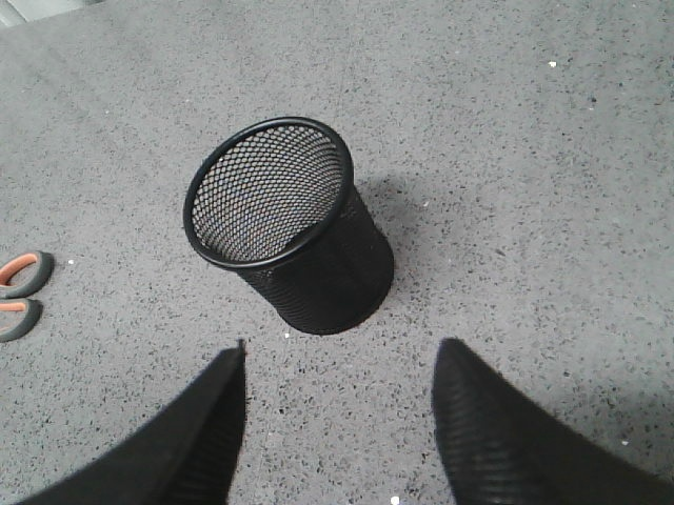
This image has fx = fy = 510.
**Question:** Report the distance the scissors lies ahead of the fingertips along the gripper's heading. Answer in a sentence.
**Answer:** The fingertips would draw level with the scissors after a forward move of 28.0 cm.

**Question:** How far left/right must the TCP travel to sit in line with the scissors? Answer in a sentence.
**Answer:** Seen from the wrist camera, the scissors are offset from the fingertips by 25.8 cm left.

